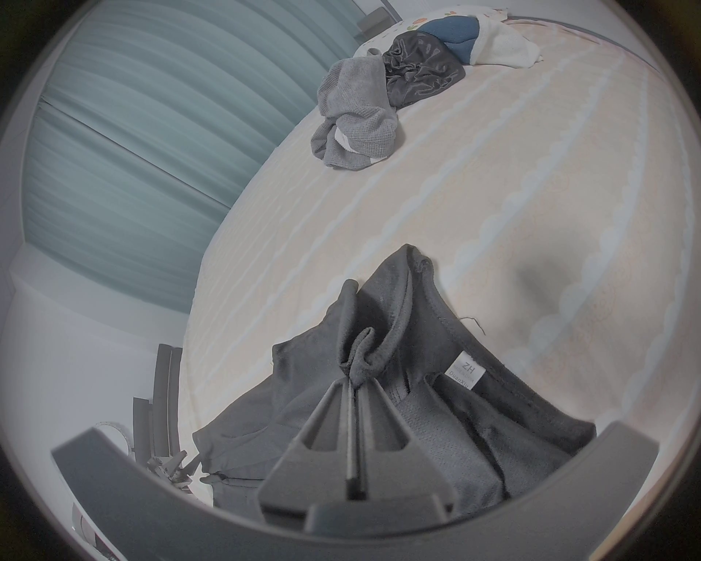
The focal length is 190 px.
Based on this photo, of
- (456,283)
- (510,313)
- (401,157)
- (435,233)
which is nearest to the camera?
(510,313)

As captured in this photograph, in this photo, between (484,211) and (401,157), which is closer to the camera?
(484,211)

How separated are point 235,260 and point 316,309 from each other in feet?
1.345

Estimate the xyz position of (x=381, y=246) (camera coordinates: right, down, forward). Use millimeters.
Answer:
(31, -33, 180)

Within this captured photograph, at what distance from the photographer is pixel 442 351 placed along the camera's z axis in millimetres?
113

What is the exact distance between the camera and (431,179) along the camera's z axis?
168mm

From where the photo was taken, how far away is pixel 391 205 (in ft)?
0.625

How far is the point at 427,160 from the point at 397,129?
0.369 ft

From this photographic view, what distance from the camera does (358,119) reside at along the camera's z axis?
209 mm

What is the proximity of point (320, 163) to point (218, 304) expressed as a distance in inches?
17.90

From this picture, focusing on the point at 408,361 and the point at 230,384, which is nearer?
the point at 408,361

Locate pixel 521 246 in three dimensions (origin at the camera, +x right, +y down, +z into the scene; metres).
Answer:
(0.120, -0.024, 0.103)

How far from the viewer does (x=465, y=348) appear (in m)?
0.107

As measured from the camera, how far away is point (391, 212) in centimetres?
18.7

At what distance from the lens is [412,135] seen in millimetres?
212

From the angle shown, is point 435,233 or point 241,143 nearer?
point 435,233

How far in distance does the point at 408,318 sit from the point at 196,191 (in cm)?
166.0

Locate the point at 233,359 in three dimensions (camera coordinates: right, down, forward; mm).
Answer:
(-215, 144, 302)

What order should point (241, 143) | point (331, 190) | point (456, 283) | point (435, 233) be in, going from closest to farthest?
1. point (456, 283)
2. point (435, 233)
3. point (331, 190)
4. point (241, 143)

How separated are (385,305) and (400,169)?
16.6 cm

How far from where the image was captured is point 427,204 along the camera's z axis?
163 mm

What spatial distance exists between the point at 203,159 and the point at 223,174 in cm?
18.3

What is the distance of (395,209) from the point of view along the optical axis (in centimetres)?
18.4
